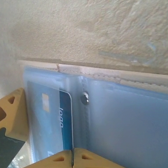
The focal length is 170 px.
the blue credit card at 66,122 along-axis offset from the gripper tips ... 1.6 cm
